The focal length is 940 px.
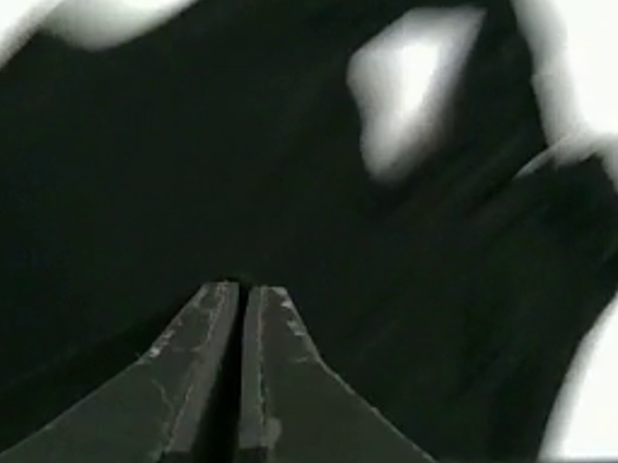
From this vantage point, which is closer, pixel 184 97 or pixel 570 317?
pixel 184 97

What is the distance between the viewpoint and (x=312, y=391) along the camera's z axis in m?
0.099

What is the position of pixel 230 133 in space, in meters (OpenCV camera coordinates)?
(-0.028, -0.034, 0.328)

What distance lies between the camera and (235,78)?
329 mm

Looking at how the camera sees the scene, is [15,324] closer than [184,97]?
Yes

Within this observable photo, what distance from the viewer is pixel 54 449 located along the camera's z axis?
82mm

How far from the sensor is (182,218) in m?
0.315

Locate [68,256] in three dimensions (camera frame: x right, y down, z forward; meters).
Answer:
(-0.073, 0.008, 0.284)

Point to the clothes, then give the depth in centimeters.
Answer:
[242, 119], 33.2 centimeters

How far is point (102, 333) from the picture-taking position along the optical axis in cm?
29.4

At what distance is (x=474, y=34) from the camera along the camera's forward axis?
0.430 meters

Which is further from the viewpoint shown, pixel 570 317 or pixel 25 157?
pixel 570 317

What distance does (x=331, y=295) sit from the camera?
1.206 ft

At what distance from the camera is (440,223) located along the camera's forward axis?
0.415 m

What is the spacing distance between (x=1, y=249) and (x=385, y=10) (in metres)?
0.193

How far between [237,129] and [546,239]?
21.2 centimetres

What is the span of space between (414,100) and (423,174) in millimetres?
32

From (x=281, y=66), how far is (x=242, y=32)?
0.86 inches
